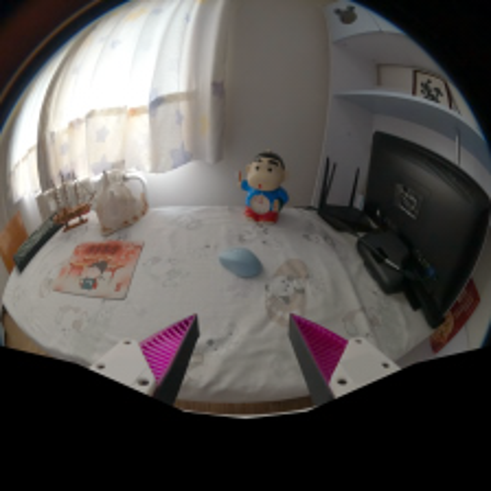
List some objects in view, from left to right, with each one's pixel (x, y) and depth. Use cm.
- cartoon boy figurine: [95, 272], 35.9 cm
- orange booklet: [97, 270], 36.6 cm
- light blue computer mouse: [242, 261], 40.6 cm
- cartoon boy figurine: [266, 198], 55.2 cm

